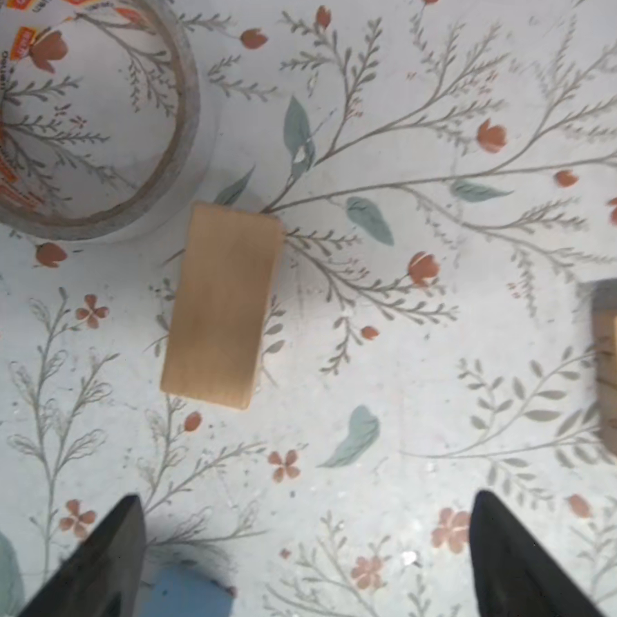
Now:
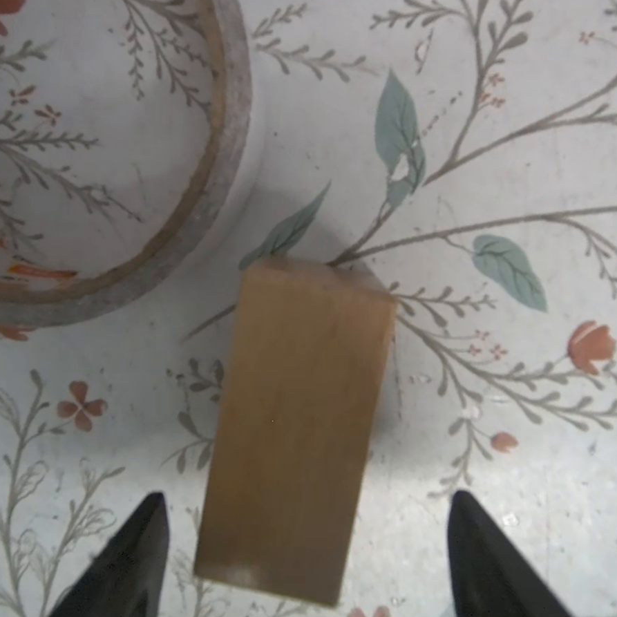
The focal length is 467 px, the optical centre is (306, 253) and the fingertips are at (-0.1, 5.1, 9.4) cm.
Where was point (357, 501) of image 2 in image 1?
[260, 345]
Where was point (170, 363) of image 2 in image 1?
[151, 281]
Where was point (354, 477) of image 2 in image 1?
[257, 325]
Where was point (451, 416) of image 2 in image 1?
[335, 315]
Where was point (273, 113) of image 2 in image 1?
[220, 121]
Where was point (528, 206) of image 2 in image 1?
[380, 178]
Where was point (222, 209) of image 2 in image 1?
[182, 170]
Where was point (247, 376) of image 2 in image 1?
[193, 266]
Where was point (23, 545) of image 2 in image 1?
[47, 410]
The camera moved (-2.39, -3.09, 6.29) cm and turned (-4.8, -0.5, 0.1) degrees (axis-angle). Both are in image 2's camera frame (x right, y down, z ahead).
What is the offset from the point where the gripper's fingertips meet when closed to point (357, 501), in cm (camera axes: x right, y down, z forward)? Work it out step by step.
Match in image 1: (260, 345)
Lens distortion: small
Without the rotation = (260, 345) rotated by (4.8, 0.5, -0.1) degrees = (265, 305)
Parallax in y = 305 - 501 = -196 px
Pixels from centre = 305 - 253 = 52 px
Depth = (focal length * move down - pixels from centre * move ahead) / parallax = (467 * (-3.09) - 52 * 6.29) / (-196) = (-1443.03 - 327.08) / (-196) = -1770.11 / (-196) = 9.0 cm
Right of the camera ≈ 1.0 cm
Down from the camera ≈ 4.5 cm
Offset = (right, down, depth) - fingertips = (1.0, 4.5, 9.0) - (-0.1, 5.1, 9.4) = (1.1, -0.6, -0.4) cm
Between the fingers? yes
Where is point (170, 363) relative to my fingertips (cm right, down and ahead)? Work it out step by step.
Match in image 1: (151, 281)
Lens distortion: small
Without the rotation = (151, 281) rotated by (4.8, 0.5, -0.1) degrees = (156, 242)
Parallax in y = 242 - 363 = -121 px
Pixels from centre = 242 - 253 = -11 px
Depth = (focal length * move down - pixels from centre * move ahead) / parallax = (467 * (-3.09) - (-11) * 6.29) / (-121) = (-1443.03 - (-69.19)) / (-121) = -1373.84 / (-121) = 11.4 cm
Right of the camera ≈ -3.3 cm
Down from the camera ≈ 2.5 cm
Offset = (right, down, depth) - fingertips = (-3.3, 2.5, 11.4) - (-0.1, 5.1, 9.4) = (-3.2, -2.6, 2.0) cm
Between the fingers? no
